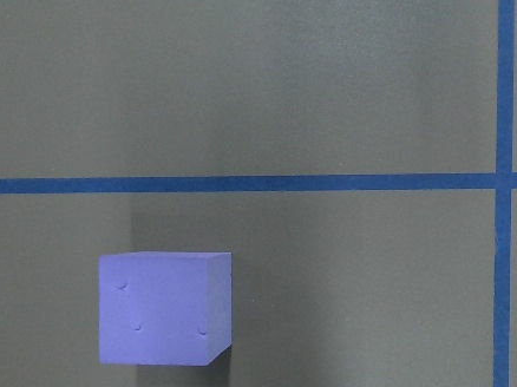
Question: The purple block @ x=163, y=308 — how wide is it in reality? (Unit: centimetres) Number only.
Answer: 7.9

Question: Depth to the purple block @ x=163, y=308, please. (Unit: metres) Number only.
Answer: 0.298

